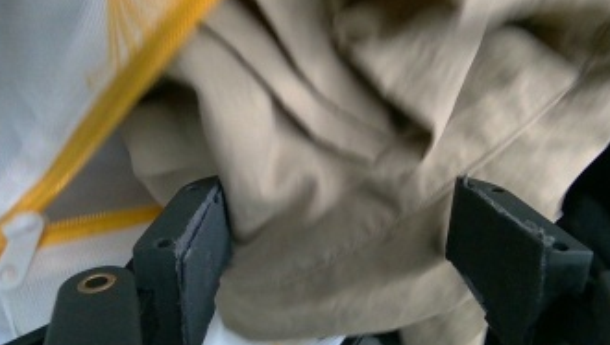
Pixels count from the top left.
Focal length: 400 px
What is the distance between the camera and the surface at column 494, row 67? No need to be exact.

4 in

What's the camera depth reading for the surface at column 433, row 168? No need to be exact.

4 in

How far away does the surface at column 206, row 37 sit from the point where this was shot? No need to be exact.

4 in

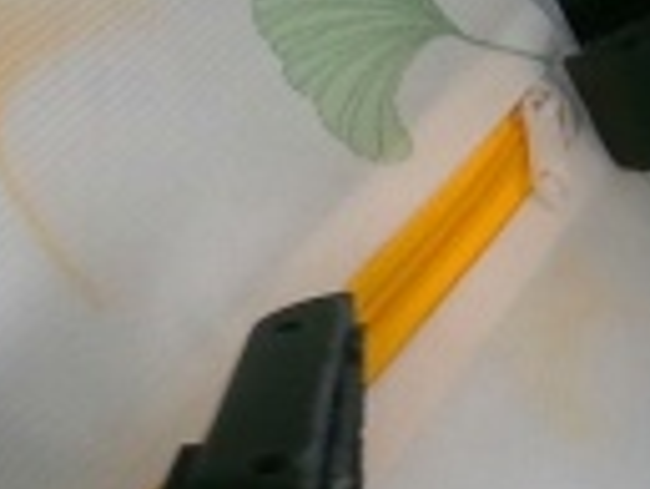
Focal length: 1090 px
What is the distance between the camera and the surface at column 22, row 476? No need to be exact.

5 in

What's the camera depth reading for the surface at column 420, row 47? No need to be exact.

7 in

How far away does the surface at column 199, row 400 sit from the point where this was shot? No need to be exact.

5 in

